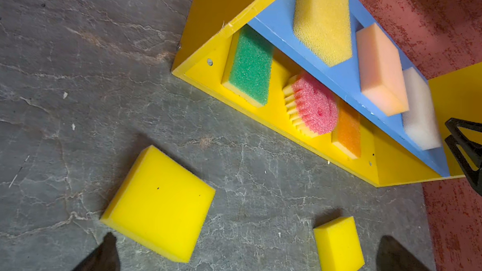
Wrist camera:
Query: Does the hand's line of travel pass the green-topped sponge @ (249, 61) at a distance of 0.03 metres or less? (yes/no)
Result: No
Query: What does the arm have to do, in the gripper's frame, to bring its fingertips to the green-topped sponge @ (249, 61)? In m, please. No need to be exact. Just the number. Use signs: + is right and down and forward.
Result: 0.01, 0.05, 0.32
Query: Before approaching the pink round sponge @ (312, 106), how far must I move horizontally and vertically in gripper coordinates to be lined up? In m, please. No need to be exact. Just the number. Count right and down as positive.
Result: 0.11, 0.12
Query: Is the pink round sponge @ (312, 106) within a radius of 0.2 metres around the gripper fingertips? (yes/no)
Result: No
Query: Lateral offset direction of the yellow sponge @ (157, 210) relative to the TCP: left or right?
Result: left
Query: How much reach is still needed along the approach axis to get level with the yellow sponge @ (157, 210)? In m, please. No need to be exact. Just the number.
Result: 0.12
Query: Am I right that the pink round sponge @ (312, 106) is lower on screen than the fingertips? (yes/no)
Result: No
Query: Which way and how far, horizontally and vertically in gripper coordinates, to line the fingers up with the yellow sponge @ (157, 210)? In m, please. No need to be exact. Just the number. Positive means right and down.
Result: -0.08, 0.11
